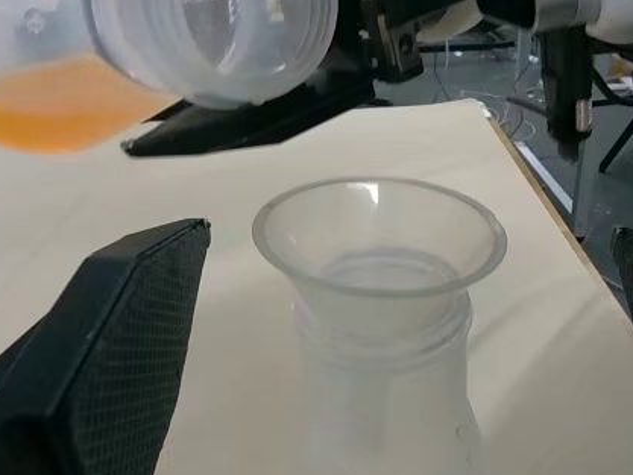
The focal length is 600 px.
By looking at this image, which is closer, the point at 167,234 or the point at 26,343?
the point at 26,343

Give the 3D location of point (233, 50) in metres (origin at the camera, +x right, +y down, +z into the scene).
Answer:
(-0.018, -0.040, 0.128)

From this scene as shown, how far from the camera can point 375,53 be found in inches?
5.70

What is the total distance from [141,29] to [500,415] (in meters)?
0.217

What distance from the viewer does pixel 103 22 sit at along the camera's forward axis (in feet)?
0.431

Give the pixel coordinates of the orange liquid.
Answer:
(35, 102)

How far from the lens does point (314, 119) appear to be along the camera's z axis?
146mm

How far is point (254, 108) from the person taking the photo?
13.9cm

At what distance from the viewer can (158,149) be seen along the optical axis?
0.131 meters

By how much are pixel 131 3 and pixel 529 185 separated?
412 mm

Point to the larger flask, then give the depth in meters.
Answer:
[111, 20], 0.129 meters

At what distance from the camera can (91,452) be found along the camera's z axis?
2.54 inches

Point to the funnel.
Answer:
[380,237]

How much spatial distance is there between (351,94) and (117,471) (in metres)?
0.105

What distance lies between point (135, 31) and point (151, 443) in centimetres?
8.4

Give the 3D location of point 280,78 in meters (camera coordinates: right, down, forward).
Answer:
(-0.008, -0.036, 0.132)

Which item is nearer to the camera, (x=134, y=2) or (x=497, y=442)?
(x=134, y=2)

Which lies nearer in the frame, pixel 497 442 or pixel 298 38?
pixel 298 38

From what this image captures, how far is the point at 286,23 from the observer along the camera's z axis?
0.129 meters

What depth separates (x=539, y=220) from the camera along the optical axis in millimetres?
422
